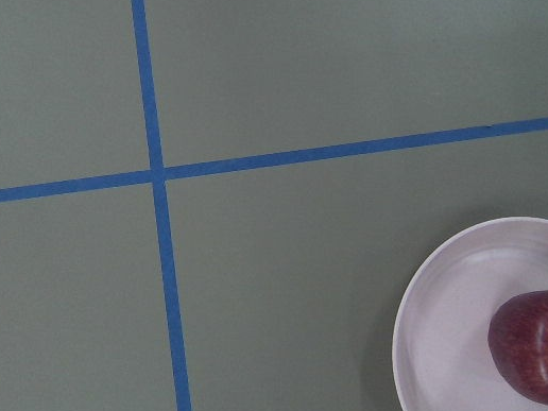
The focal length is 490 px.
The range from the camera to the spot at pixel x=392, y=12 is forty-one centimetres.
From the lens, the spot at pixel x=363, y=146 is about thirty-nine centimetres away.
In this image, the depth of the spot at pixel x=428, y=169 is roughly thirty-nine centimetres.
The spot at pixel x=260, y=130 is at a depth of thirty-nine centimetres.
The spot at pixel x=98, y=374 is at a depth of thirty-six centimetres.
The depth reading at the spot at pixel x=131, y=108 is thirty-nine centimetres.
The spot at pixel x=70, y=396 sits thirty-six centimetres from the camera.
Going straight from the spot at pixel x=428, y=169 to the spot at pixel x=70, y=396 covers thirty-two centimetres.
